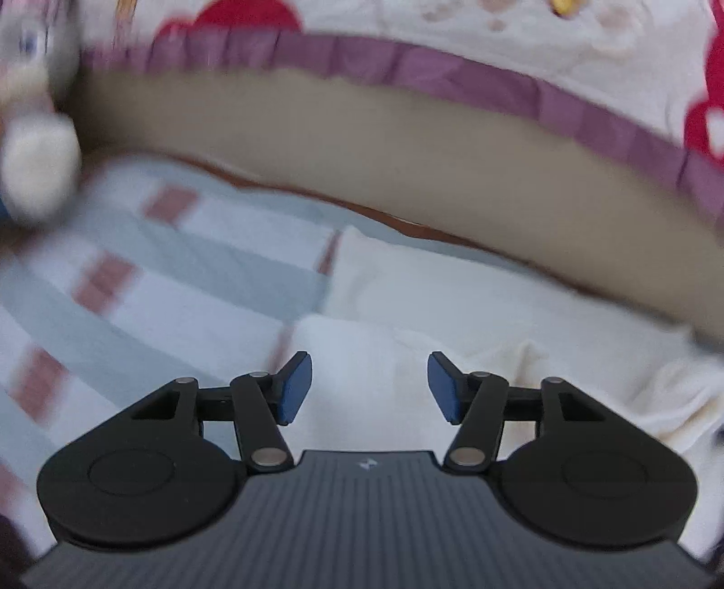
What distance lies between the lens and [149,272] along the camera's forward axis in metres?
0.315

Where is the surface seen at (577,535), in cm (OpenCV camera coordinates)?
(3.4, 4.0, 3.7)

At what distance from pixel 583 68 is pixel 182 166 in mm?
514

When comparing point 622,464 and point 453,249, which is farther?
point 453,249

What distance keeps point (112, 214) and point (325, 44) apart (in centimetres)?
35.4

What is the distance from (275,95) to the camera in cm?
31.6

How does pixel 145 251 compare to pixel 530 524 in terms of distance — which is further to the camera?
pixel 145 251

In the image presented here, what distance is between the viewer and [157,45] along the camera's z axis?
268 mm

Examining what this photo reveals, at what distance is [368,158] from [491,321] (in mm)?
224

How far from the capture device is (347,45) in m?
0.260

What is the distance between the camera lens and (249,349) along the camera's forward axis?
285 mm

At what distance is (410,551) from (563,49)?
1.155 feet

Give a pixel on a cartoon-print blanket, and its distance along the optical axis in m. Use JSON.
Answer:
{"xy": [452, 41], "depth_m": 0.234}

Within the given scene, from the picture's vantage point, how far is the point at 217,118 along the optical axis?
349mm

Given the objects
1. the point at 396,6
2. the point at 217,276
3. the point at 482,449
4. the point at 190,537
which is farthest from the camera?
the point at 217,276

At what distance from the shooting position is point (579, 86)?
0.225 metres

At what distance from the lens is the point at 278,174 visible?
397 mm

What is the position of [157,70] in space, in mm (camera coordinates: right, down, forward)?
(-271, -288, 295)
